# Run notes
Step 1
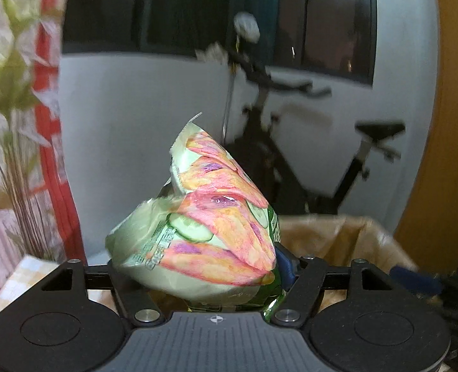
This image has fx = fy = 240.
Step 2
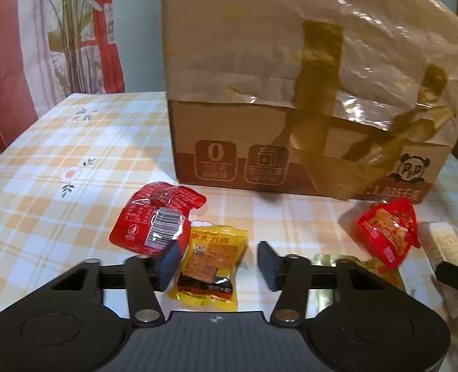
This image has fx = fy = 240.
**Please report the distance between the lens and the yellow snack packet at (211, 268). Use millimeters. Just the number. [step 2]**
154

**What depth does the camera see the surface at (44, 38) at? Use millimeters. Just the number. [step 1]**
369

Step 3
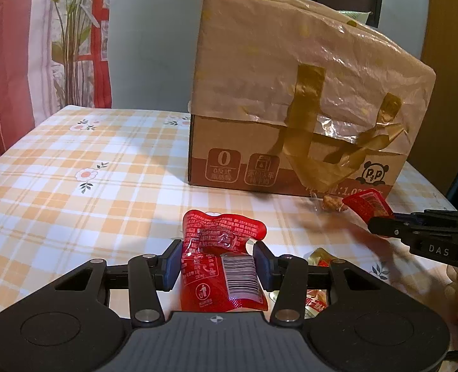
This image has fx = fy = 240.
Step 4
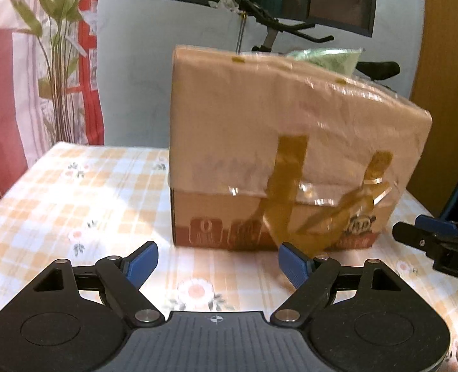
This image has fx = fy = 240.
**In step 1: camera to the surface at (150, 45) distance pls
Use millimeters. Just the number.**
1082

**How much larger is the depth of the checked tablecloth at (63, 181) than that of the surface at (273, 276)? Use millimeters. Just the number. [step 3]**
149

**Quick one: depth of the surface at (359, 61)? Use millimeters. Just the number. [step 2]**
135

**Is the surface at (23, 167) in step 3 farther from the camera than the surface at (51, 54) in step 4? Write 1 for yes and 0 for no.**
0

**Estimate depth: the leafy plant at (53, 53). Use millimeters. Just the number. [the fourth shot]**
401

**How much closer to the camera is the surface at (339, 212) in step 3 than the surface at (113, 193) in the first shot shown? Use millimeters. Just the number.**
782

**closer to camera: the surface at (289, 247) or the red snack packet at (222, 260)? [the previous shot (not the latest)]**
red snack packet at (222, 260)

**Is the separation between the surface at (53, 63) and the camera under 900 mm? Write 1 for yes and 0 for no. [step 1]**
1

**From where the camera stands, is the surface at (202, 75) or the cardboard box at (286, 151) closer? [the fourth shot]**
surface at (202, 75)

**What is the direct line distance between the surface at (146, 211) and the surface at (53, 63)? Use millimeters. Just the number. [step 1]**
651

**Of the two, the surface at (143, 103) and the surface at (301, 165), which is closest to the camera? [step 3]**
surface at (301, 165)

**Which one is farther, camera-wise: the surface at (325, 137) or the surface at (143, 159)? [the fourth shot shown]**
surface at (143, 159)

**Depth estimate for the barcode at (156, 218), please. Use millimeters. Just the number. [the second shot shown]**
186

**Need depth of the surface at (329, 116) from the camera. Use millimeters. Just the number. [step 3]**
228

